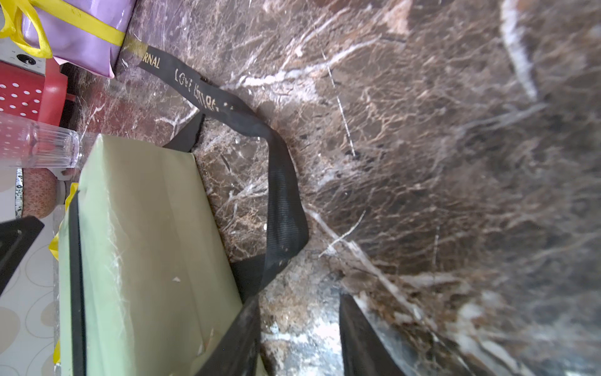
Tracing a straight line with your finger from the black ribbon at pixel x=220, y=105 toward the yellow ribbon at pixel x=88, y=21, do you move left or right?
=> left
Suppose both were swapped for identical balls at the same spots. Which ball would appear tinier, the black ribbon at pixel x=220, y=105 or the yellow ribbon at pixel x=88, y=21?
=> the yellow ribbon
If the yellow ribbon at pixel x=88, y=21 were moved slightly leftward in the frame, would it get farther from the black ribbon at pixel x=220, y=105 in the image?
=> yes
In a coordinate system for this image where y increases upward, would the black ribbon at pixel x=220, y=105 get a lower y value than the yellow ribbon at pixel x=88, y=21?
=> yes
